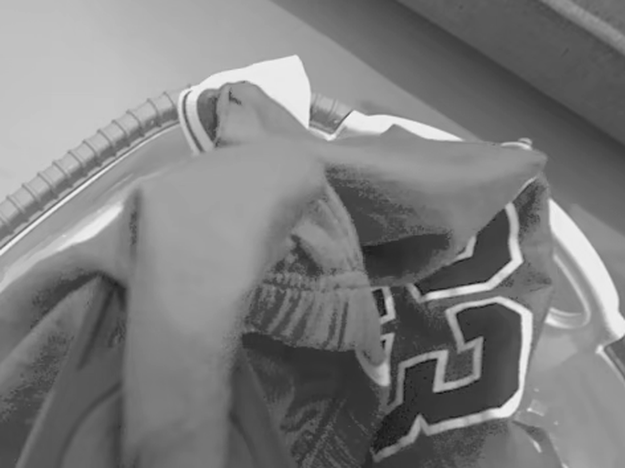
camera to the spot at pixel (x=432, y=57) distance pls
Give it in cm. 46.4cm
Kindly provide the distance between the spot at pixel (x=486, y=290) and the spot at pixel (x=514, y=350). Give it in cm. 2.1cm
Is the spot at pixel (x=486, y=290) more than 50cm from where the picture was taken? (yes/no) No
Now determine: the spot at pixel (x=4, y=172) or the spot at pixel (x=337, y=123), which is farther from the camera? The spot at pixel (x=4, y=172)
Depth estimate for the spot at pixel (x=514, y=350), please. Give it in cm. 20.8cm
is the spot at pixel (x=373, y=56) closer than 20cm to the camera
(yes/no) No
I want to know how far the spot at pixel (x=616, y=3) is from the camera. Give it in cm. 33.9cm
